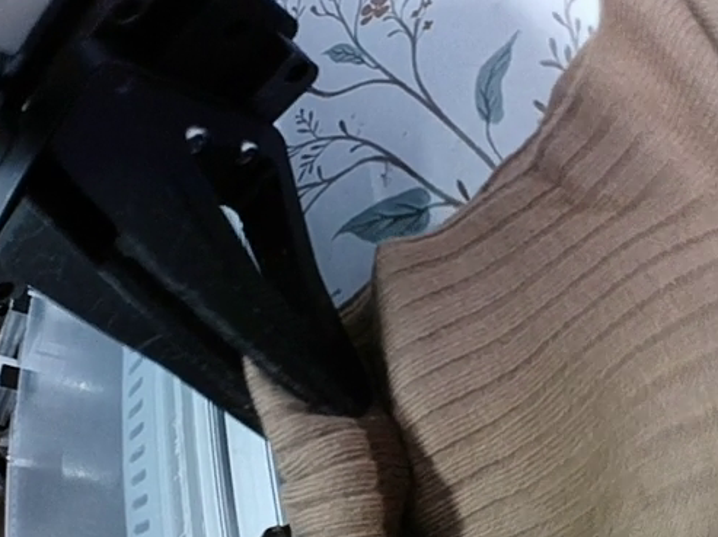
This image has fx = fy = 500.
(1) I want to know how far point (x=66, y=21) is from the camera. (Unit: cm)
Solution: The depth is 7.7 cm.
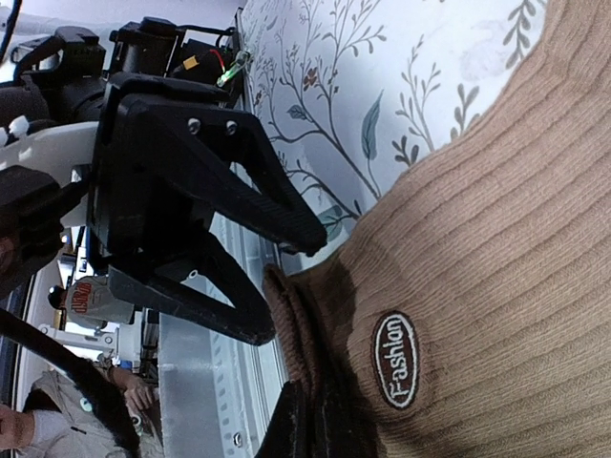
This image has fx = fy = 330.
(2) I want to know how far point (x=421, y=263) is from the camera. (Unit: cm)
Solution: The depth is 8.1 cm.
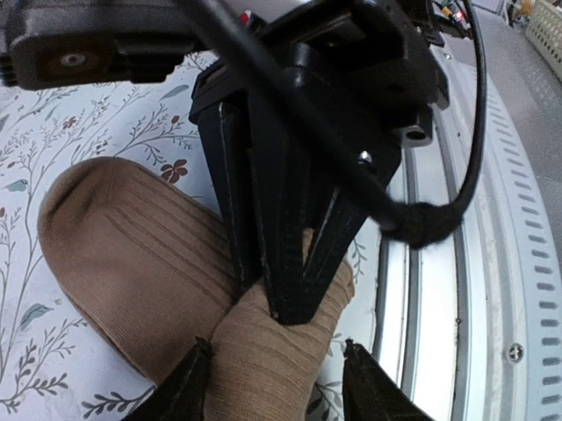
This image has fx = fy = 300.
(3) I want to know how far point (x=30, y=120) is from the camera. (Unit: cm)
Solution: The depth is 20.5 cm.
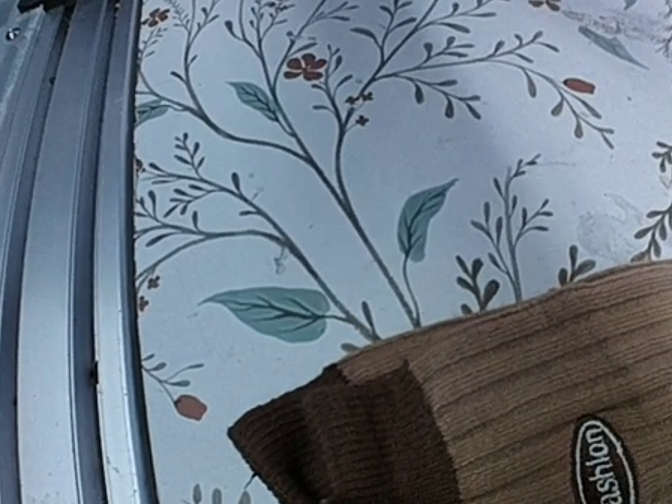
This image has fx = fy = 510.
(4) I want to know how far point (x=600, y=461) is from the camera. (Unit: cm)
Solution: The depth is 8.7 cm.
